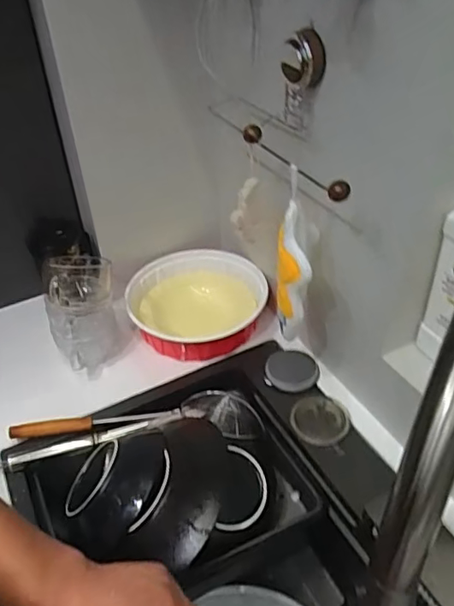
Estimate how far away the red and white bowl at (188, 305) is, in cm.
94.0
